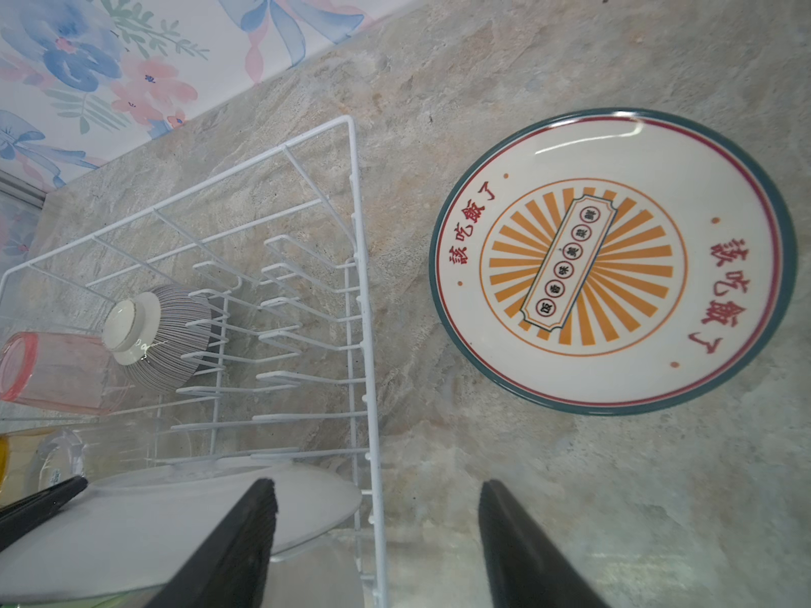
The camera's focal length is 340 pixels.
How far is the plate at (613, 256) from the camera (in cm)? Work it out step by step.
Real span ≈ 19.4 cm
Edge pixels: (612, 108), (612, 414)
Span in the image = 414 - 108 = 306 px
Distance = focal length · real span / span in the image = 340 · 19.4 / 306 = 21.6 cm
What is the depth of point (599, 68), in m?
0.290
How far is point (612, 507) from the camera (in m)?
0.209
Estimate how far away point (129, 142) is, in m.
0.613
